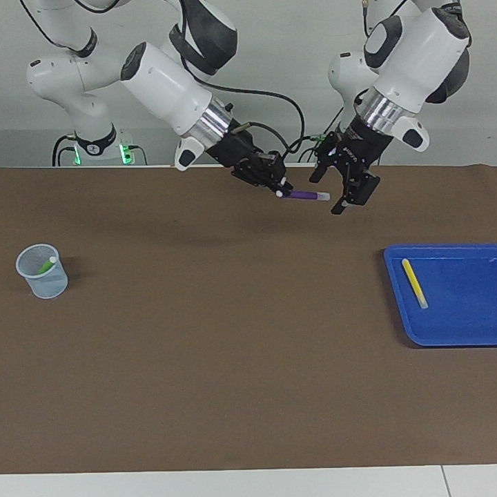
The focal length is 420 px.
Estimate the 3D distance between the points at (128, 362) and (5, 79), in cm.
136.7
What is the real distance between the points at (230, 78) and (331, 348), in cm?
121.5
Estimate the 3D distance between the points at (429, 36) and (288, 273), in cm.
58.2
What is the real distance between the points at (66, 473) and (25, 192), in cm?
74.1
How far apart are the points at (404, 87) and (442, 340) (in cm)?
55.4
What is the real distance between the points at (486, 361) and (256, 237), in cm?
58.7
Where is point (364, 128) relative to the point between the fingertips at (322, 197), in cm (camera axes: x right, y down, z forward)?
4.2, -9.9, -12.2
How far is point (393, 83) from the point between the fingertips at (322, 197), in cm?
24.1
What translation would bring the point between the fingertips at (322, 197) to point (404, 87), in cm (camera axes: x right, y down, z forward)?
8.5, -14.6, -17.6
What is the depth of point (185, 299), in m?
0.989
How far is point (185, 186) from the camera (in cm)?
119.5
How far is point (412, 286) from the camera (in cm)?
100.4
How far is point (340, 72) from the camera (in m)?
1.133
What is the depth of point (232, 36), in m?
0.682
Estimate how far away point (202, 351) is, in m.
0.918
